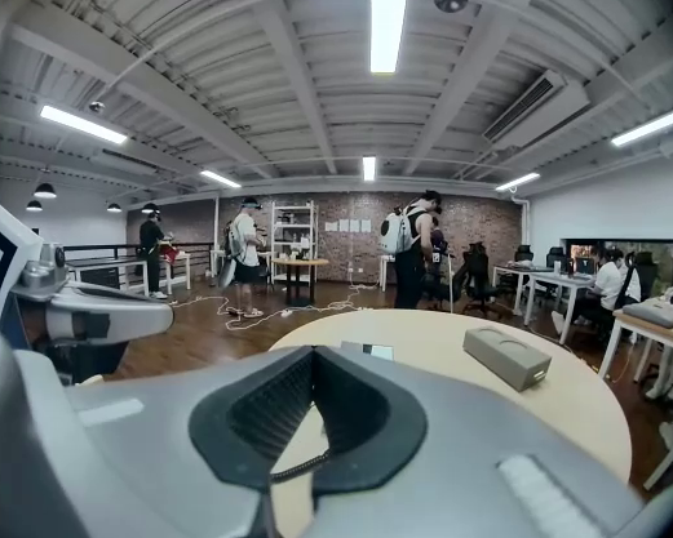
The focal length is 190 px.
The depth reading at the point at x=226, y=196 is 4.39 meters.
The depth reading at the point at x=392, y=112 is 2.20 meters.
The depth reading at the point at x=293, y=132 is 2.72 meters.
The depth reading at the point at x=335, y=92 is 1.81 meters.
